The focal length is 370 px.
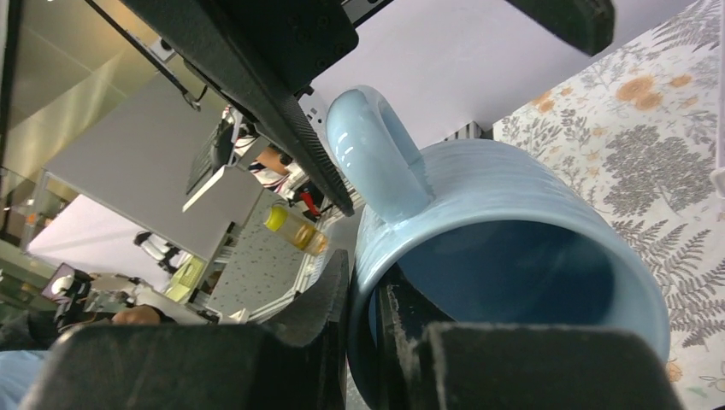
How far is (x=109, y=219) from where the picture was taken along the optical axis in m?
2.88

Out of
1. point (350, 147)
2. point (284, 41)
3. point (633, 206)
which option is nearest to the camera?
point (350, 147)

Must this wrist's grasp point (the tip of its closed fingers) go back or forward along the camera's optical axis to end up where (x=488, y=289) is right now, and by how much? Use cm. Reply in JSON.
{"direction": "forward", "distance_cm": 3.2}

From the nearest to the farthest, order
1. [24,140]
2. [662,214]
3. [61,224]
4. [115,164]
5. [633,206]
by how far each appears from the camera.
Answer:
[662,214] < [633,206] < [115,164] < [61,224] < [24,140]

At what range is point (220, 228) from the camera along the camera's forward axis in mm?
2378

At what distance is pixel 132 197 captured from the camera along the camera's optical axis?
2.05 m

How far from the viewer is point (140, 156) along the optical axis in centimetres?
208.2

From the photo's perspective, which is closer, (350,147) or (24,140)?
(350,147)

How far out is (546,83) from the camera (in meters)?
0.71

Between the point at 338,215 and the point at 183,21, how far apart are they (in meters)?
0.98

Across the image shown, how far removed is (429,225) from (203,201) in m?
2.44

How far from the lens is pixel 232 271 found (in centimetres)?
227.5

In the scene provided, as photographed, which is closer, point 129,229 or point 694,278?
point 694,278

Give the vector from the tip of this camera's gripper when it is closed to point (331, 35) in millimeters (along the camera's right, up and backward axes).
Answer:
(-14, 92, -7)

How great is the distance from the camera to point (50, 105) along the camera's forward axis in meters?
3.02

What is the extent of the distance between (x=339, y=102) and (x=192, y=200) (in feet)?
3.15

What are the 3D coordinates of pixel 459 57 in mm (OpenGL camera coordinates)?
(181, 293, -711)

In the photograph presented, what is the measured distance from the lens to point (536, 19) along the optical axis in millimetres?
124

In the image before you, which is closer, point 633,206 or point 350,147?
point 350,147

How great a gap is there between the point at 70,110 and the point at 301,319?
3931 mm

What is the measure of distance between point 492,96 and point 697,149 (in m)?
0.41

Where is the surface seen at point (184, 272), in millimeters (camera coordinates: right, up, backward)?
(-1149, -403, -2324)

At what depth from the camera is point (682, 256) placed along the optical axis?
0.36 m

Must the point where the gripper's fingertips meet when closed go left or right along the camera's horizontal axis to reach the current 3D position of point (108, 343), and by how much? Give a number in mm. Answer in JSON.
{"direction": "left", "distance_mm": 23}

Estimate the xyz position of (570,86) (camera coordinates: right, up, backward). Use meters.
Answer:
(0.352, 0.211, -0.631)

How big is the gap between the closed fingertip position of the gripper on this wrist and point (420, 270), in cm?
4.5

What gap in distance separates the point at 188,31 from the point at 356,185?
0.07m
